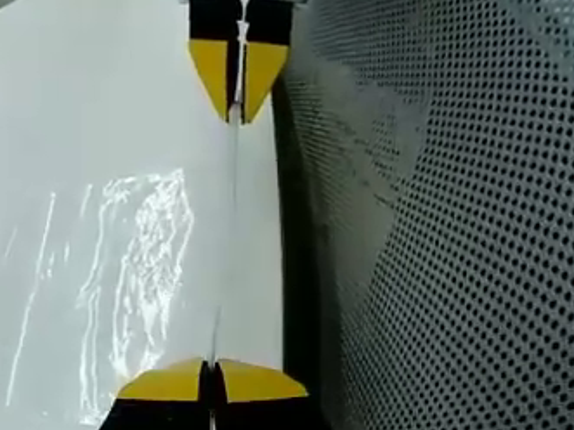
### Pick the nearer of the surface at (115, 77) and the surface at (330, 288).
1: the surface at (115, 77)
2: the surface at (330, 288)
2

### Pick the nearer of the surface at (99, 21) and the surface at (351, 71).
1: the surface at (351, 71)
2: the surface at (99, 21)
1

### Could you check if the resealable bag @ (143, 250) is closer to the camera than 9 cm?
1: No
2: Yes
1

### The surface at (163, 292) and the resealable bag @ (143, 250): distance?
1: 3 cm
2: 7 cm
1

